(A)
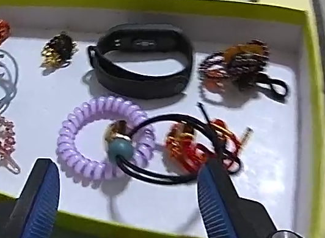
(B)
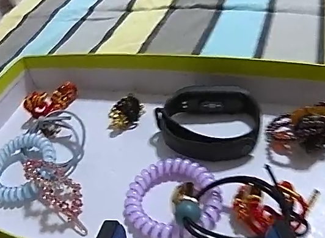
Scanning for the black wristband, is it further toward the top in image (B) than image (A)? no
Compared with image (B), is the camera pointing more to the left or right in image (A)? right
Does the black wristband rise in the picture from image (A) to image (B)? no
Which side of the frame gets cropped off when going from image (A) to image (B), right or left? right
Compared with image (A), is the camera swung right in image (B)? no
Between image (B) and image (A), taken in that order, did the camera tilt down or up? down
